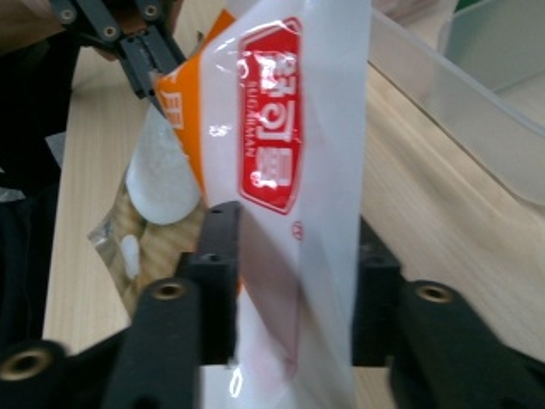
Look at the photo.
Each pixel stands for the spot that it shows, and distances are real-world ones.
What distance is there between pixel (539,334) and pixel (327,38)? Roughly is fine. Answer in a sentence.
As the crow flies, pixel (539,334) to pixel (327,38) is 0.14 meters.

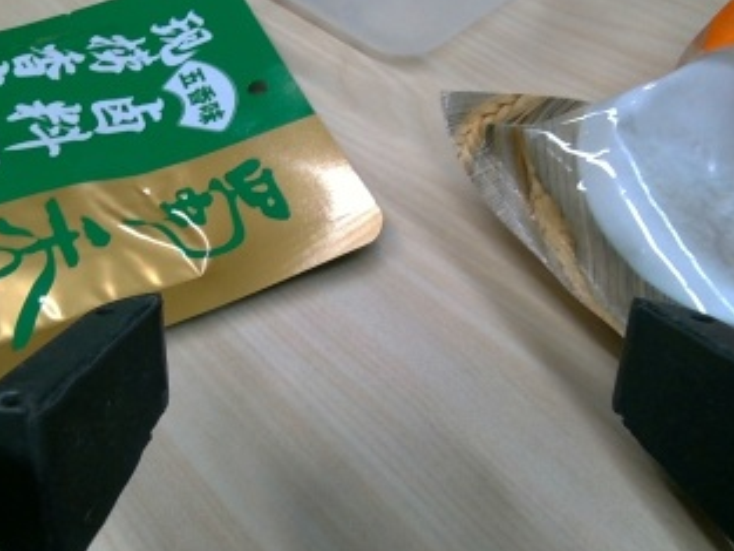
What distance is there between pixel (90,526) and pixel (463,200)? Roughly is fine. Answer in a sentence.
As the crow flies, pixel (90,526) to pixel (463,200) is 0.14 meters.

